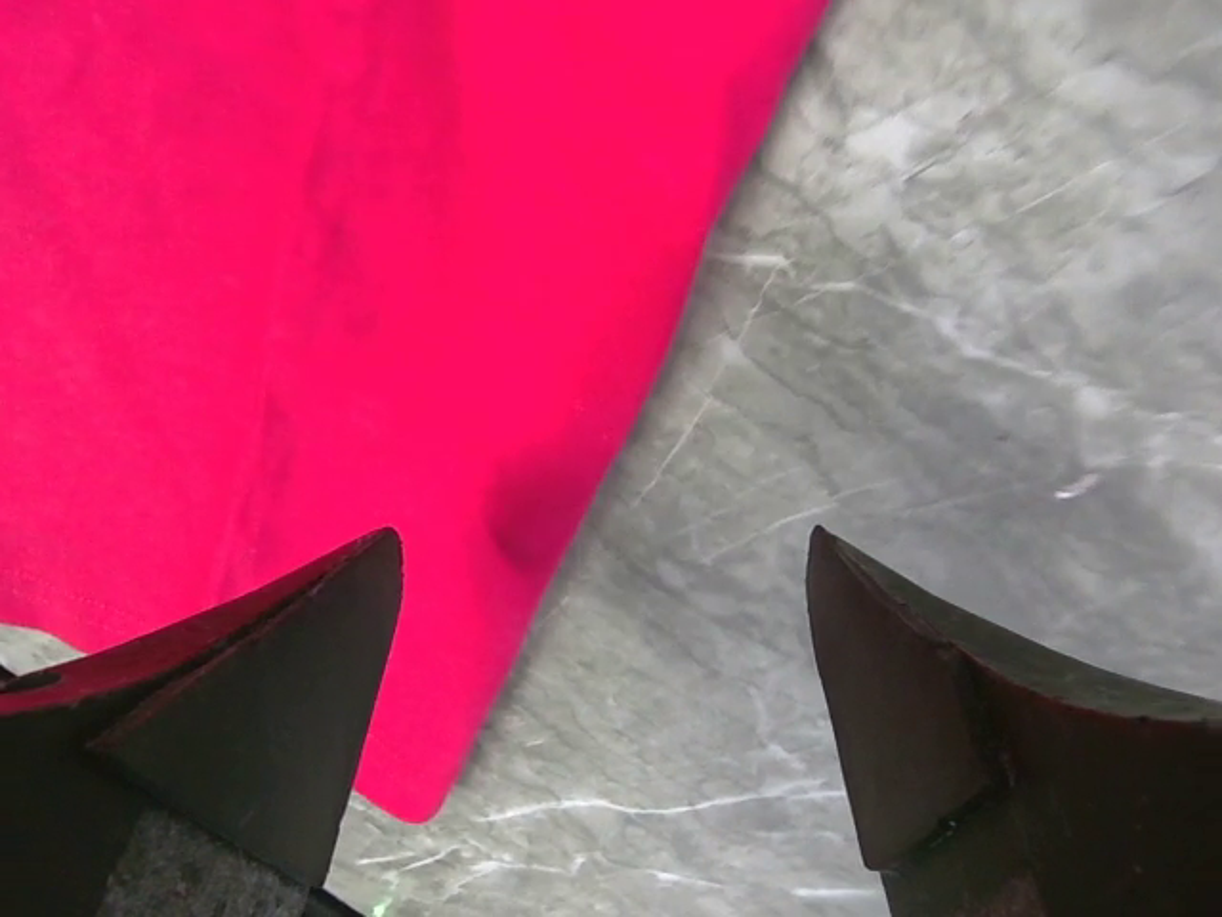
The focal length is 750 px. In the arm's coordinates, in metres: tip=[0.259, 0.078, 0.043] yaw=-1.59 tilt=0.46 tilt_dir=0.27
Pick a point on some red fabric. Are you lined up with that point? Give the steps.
Red fabric: at (350, 258)
Where the gripper would land: (625, 472)
Offset right in the image: about -0.060 m
Offset up in the image: about 0.050 m
Image right, in the arm's axes = (cos(yaw), sin(yaw)) = (cos(-1.59), sin(-1.59)) = (-0.019, -1.000)
Image up, in the arm's axes = (-sin(yaw), cos(yaw)) = (1.000, -0.019)
Move = offset right * image right + offset up * image up = -0.060 * (-0.019, -1.000) + 0.050 * (1.000, -0.019) = (0.051, 0.059) m
New position = tip + move = (0.259, 0.078) + (0.051, 0.059) = (0.310, 0.137) m
Length of the move = sqrt(0.051^2 + 0.059^2) = 0.078 m
Lined up (within 0.02 m)? 0.078 >= 0.02, so no
